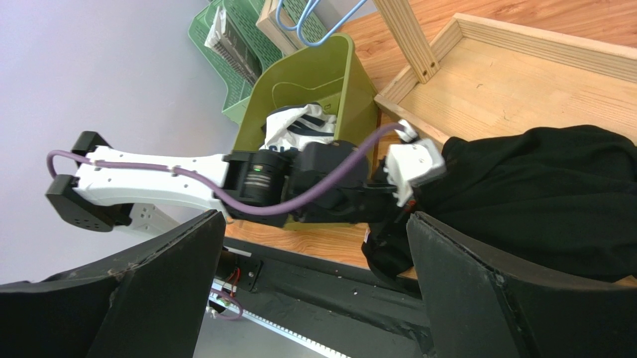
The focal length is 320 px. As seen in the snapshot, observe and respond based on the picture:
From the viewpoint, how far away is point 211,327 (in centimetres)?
71.6

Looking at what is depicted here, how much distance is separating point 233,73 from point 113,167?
0.682 m

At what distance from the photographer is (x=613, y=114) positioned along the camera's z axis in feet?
1.424

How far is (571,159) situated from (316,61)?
51.5 cm

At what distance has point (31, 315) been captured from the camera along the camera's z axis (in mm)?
52

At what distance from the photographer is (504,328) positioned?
0.234 ft

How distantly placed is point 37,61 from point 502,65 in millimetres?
994

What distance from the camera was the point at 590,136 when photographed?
0.411 meters

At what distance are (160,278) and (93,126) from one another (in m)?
0.905

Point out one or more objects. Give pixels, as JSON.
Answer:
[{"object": "purple cable", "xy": [259, 211]}]

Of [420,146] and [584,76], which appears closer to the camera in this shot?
[420,146]

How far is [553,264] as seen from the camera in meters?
0.374

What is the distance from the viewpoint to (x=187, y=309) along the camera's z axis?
110 mm

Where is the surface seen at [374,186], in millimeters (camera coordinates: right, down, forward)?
(74, 11, 391)

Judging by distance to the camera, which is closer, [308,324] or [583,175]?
[583,175]

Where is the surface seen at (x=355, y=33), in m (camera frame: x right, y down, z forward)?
(0.117, -0.416, 0.919)

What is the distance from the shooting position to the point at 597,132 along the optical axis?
41.4 centimetres

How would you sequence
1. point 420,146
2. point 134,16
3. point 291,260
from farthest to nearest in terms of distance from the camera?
point 134,16
point 291,260
point 420,146
